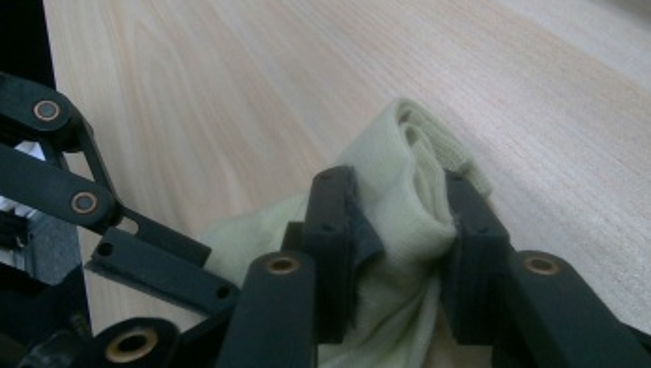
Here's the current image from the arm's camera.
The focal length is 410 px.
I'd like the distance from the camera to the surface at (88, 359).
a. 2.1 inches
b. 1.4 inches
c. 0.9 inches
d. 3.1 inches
a. 2.1 inches

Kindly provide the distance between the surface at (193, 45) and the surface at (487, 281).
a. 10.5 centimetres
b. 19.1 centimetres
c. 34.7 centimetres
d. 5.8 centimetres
b. 19.1 centimetres

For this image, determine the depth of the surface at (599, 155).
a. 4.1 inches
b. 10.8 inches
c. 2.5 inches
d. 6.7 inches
a. 4.1 inches

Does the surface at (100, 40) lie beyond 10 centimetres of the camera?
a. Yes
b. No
a. Yes

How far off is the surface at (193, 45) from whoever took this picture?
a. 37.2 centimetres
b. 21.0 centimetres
b. 21.0 centimetres

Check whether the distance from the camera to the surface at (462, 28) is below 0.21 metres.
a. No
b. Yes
b. Yes

